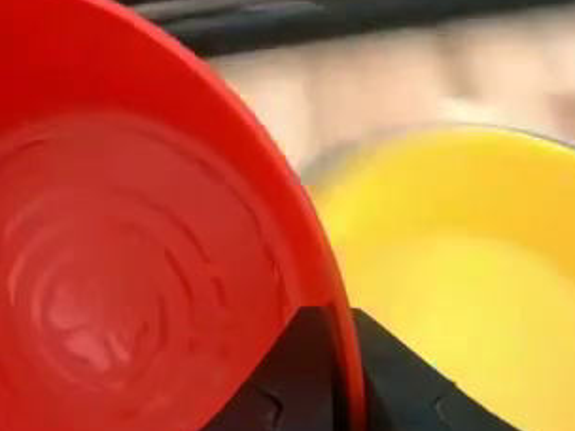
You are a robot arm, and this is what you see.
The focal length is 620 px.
Prompt: Depth of the surface at (157, 19) from the viewer? No need to be exact. Tell me briefly.
Response: Maybe 333mm.

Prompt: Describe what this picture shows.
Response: A close-up, blurry view shows a red bowl on the left and a yellow bowl on the right, with dark gripper fingers at the bottom edge.

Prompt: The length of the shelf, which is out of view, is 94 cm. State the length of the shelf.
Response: 94 cm

Prompt: Between the surface at (435, 195) and the surface at (290, 356), which is nearer the lens? Answer in a sentence.
Response: The surface at (290, 356) is nearer.

Prompt: does the red bowl @ (2, 259) exceed 180mm in distance from the camera
Answer yes or no.
Response: no

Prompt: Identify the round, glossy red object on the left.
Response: a red bowl

Prompt: I want to know how far the yellow bowl @ (521, 290) is from the camera. No need to be exact. Tell me briefly.
Response: About 214mm.

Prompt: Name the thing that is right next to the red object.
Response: a yellow bowl

